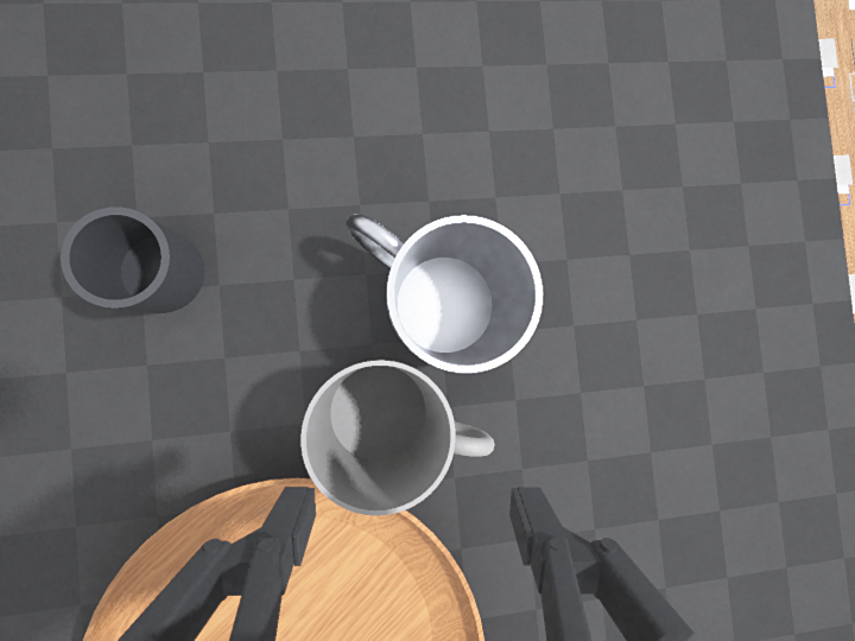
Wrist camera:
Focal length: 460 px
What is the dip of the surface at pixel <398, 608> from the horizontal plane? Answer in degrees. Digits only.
0

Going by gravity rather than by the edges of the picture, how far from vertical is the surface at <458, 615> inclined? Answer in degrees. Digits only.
55

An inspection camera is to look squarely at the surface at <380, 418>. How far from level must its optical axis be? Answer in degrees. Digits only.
90

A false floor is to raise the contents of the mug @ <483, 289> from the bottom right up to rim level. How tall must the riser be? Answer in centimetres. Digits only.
7.4

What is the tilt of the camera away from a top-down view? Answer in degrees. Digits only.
7

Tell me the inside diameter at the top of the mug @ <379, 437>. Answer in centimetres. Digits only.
7.2

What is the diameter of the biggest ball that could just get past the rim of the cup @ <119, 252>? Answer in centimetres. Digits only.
4.7

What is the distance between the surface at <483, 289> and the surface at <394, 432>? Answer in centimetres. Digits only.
11.6

